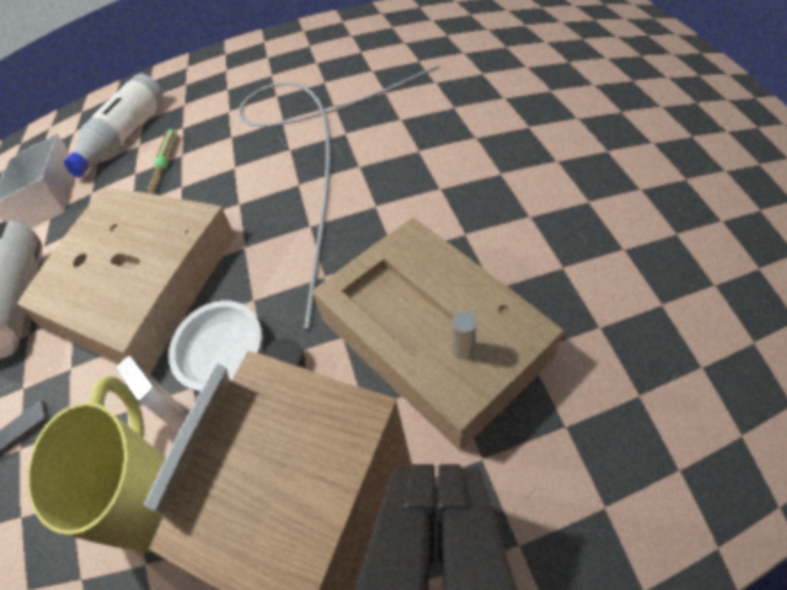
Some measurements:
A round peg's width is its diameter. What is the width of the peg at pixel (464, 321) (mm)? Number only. 14
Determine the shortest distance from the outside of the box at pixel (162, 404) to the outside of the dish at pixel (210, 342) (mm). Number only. 12
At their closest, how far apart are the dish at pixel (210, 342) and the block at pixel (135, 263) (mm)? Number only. 15
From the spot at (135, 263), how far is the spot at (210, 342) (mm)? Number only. 104
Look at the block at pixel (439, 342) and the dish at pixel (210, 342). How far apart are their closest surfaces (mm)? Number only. 44
